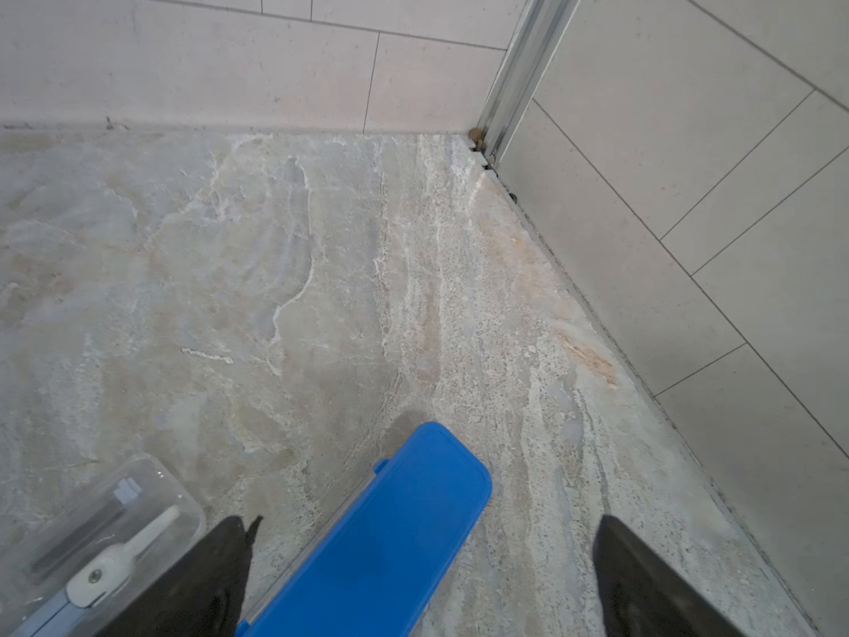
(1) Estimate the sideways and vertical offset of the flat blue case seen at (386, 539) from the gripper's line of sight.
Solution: I'd say 1.5 centimeters left and 7.8 centimeters down.
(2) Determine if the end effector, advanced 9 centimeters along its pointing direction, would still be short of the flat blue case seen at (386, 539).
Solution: no
